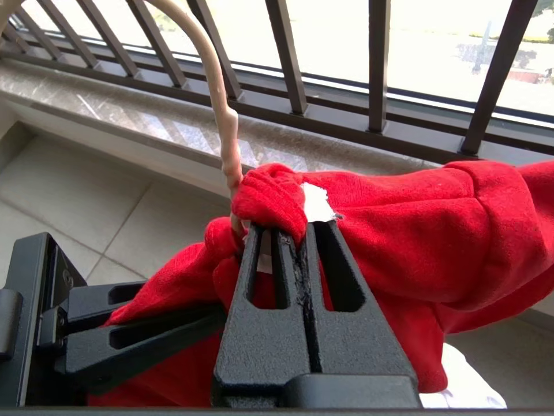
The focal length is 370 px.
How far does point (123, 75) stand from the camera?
2.451 feet

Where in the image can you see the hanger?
[219,98]

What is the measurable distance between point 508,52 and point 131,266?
88.3 centimetres

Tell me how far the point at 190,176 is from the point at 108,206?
1.087 feet

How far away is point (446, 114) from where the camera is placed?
0.566m

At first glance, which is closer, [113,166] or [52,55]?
[52,55]

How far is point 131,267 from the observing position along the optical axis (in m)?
0.940

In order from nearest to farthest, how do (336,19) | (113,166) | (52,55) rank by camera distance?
(336,19) → (52,55) → (113,166)

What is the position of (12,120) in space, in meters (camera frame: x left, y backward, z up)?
(0.899, -1.214, 0.298)

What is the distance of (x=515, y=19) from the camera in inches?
13.38

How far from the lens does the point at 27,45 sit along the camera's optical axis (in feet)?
3.028

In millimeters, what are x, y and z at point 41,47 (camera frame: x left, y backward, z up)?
(598, -910, 407)

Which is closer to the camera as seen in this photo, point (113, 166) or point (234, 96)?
point (234, 96)

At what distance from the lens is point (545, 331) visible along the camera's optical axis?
2.260 feet

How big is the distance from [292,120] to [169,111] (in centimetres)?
28.6

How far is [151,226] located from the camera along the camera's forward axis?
992mm

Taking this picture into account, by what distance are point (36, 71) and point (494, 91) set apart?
1.075m

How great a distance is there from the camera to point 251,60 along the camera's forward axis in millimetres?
635

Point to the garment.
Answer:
(435, 231)
